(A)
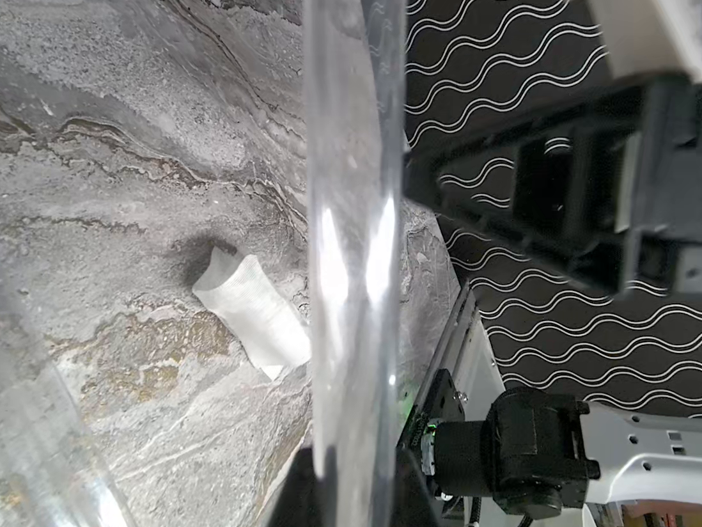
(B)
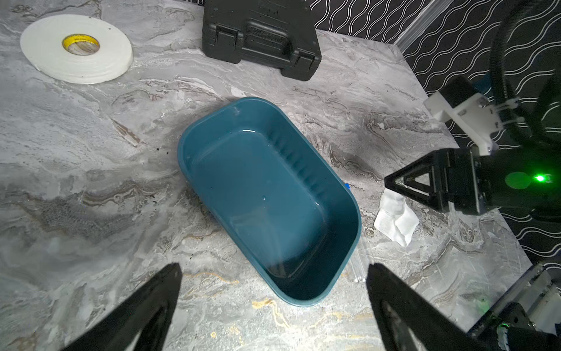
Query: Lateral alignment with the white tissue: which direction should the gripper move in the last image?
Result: Right
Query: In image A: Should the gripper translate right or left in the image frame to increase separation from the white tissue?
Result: Right
